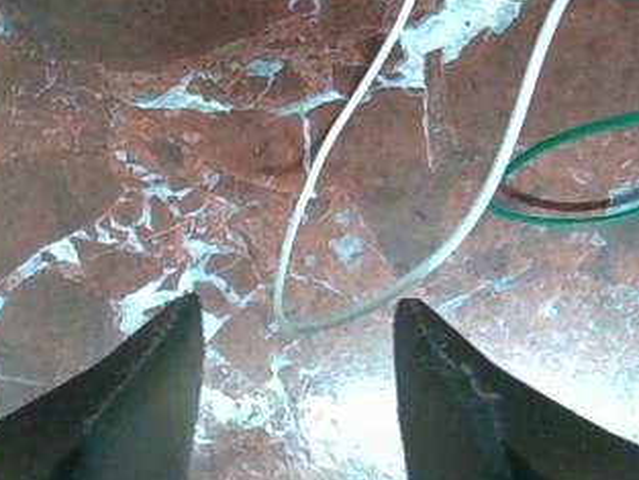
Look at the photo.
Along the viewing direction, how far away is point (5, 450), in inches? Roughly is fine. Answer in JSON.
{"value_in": 3}
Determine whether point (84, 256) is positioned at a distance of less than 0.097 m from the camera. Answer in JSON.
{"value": false}
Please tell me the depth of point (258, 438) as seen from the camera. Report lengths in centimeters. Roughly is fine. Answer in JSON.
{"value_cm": 21}
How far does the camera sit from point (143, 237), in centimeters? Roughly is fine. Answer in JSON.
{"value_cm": 19}
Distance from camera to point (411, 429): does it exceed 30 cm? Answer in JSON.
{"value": false}
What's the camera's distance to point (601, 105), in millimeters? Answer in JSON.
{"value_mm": 183}
